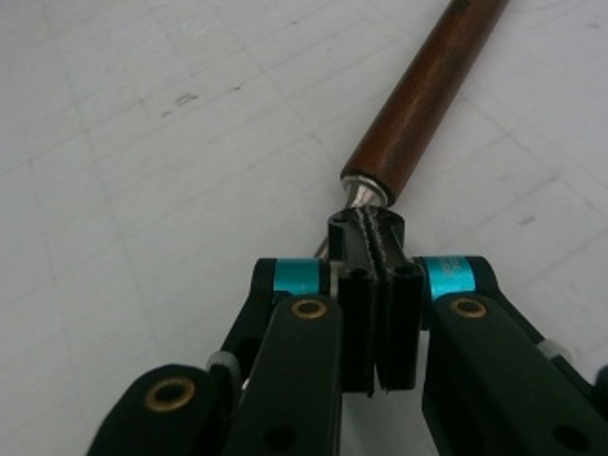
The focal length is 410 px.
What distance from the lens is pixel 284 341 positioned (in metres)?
0.062

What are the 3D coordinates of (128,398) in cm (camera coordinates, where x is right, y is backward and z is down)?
(-2.3, -5.6, 2.3)

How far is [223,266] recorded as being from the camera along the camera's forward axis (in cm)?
11.7

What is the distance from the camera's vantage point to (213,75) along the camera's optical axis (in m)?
0.161

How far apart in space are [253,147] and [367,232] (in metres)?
0.065

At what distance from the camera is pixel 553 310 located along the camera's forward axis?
0.305ft

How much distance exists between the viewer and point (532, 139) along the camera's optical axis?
0.117m

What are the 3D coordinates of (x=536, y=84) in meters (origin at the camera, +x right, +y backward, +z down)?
(0.073, -0.126, -0.045)

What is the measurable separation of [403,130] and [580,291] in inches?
2.22

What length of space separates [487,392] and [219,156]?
0.362 ft

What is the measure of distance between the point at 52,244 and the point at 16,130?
68mm

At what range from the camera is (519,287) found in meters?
0.097

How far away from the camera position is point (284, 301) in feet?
0.236

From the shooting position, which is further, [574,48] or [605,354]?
[574,48]

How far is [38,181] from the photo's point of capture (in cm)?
15.2

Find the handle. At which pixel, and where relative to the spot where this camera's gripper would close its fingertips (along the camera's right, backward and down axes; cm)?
(424,97), offset (1.9, 0.5, -4.1)

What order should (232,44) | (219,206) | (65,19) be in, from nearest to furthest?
(219,206) < (232,44) < (65,19)
